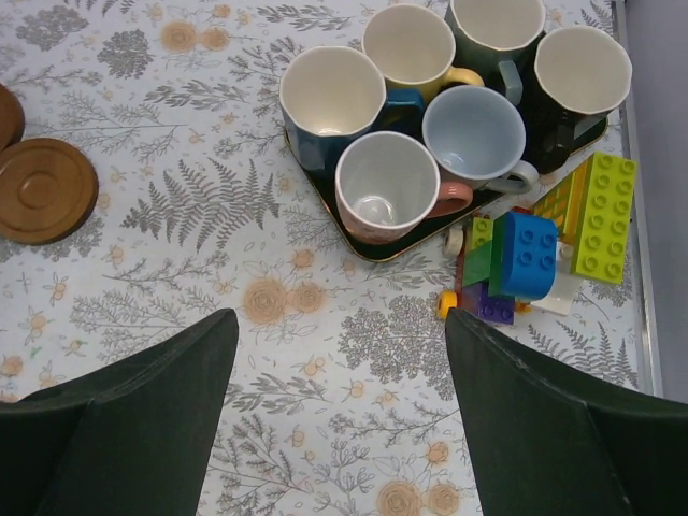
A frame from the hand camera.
Give me the range from the camera to the point at [256, 276]. Answer in inches. Maybe 16.2in.
distance from camera to the point at [76, 356]? Answer in inches. It's roughly 15.3in from the lens.
Find which of the point at [535, 109] and the point at [95, 151] lies farther from the camera. The farther one is the point at [95, 151].
Which is more close to camera, the point at [200, 95] or the point at [82, 345]? The point at [82, 345], it seems.
How far from the camera would you say the point at [42, 290] is? Answer in inches. Close to 15.7in.
Give an estimate of the distance between the point at [42, 290] and the point at [95, 151]. Answer in inches. It comes to 5.9in.
